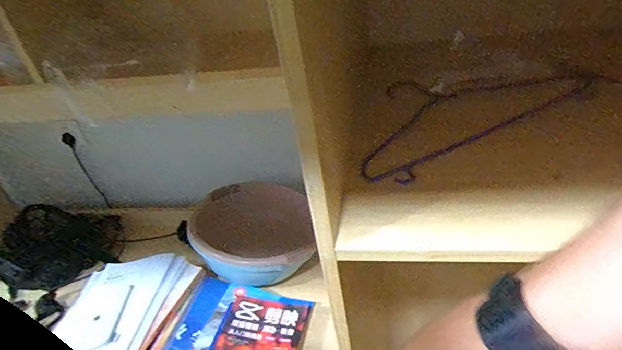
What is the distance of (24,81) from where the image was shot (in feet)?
2.523

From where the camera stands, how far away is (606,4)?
510 mm

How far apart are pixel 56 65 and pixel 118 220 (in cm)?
64.8

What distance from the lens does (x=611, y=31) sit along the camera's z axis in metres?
0.517

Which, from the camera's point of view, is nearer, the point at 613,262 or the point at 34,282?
the point at 613,262

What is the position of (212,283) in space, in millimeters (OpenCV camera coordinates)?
(-225, 250, 949)

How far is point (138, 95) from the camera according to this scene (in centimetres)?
81.0

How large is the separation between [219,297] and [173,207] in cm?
37.4

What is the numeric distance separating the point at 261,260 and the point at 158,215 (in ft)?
1.495

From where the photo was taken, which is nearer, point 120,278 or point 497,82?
point 497,82

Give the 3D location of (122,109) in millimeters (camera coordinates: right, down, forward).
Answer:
(-384, -134, 853)

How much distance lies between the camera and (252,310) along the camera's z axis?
0.889 m

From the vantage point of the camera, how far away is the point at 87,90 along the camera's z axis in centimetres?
78.0

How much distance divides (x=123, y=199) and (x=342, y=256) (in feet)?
3.356

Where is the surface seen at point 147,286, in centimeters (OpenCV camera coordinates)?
(-36.0, 24.5, 92.3)

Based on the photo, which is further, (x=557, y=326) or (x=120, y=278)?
(x=120, y=278)

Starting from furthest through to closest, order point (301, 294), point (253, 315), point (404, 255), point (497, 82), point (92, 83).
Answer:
point (301, 294), point (253, 315), point (92, 83), point (497, 82), point (404, 255)

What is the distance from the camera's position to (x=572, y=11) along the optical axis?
0.528 metres

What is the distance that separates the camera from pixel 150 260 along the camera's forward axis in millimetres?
982

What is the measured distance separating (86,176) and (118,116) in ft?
1.279

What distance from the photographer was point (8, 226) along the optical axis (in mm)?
1194

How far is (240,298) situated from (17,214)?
73.1cm

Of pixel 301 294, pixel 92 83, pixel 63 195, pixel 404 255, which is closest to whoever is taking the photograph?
pixel 404 255
